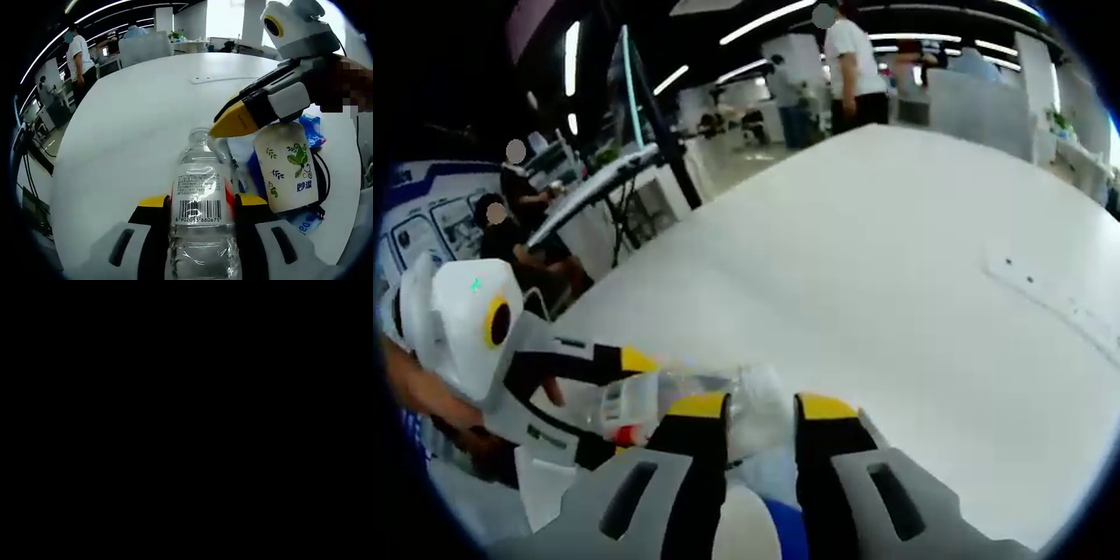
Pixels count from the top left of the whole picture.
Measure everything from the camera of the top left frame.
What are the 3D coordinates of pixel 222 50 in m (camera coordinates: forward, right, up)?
(1.922, 0.483, 1.883)

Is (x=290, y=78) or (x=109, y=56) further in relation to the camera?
(x=109, y=56)

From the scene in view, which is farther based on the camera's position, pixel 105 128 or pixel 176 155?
pixel 105 128

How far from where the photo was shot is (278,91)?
0.229ft

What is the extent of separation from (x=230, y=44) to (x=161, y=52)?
1.811 meters

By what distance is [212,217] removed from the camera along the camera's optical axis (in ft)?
0.241

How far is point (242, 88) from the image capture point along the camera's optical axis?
12.68 inches

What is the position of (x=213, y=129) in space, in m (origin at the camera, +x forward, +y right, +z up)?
(0.116, 0.014, 0.014)

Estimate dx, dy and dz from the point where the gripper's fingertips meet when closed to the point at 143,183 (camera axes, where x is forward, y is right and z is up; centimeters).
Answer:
(1.7, -6.7, 0.0)

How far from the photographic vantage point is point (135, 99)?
28.0 centimetres

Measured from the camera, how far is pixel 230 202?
0.276 ft

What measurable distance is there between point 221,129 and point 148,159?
0.367 ft

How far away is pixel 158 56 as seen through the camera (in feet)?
2.754

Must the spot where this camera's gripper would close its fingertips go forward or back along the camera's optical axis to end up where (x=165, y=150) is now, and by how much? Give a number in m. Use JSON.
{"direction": "forward", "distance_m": 0.052}

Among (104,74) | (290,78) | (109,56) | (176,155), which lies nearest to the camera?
(290,78)

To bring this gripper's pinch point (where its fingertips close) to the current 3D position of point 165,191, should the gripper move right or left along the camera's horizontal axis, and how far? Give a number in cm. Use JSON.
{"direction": "left", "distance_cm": 3.6}

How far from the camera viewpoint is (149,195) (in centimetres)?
13.2

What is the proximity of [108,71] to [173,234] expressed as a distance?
215.0cm

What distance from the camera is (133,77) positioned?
41.4 cm

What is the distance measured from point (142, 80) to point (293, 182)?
1.587 feet

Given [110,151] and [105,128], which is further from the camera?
[105,128]

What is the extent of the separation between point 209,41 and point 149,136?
300.2cm

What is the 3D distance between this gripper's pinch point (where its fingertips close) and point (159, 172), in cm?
5.7

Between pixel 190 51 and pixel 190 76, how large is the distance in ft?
12.218

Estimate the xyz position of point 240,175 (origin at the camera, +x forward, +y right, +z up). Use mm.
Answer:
(143, 52, -40)

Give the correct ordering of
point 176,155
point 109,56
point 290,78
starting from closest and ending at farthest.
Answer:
point 290,78
point 176,155
point 109,56

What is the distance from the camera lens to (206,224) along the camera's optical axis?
71mm
